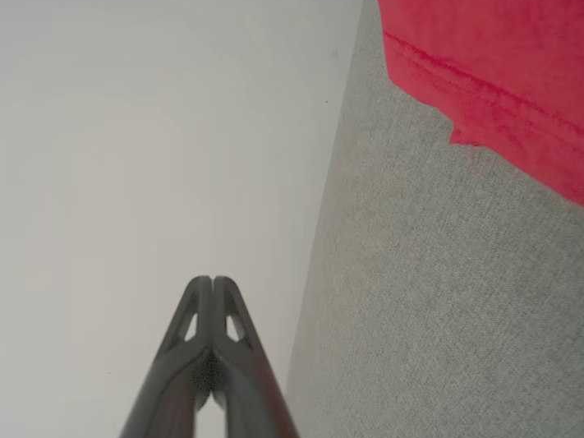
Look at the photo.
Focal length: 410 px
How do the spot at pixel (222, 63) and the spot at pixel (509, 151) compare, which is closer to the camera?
the spot at pixel (509, 151)

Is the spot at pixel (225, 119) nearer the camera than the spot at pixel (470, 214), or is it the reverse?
the spot at pixel (470, 214)

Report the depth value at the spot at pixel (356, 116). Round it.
approximately 13 in

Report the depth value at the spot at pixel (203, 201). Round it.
approximately 24 in

